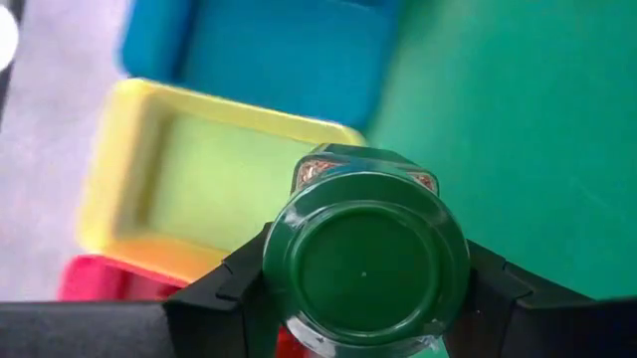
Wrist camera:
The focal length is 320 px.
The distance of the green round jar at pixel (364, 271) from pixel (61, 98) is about 162 centimeters.
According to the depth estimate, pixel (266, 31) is 28 centimeters from the camera.
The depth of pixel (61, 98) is 126 centimeters.
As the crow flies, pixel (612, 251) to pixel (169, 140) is 37 centimeters.
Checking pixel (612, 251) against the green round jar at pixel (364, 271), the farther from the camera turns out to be pixel (612, 251).
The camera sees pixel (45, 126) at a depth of 127 centimeters.
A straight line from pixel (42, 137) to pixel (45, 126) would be 5 centimeters long.
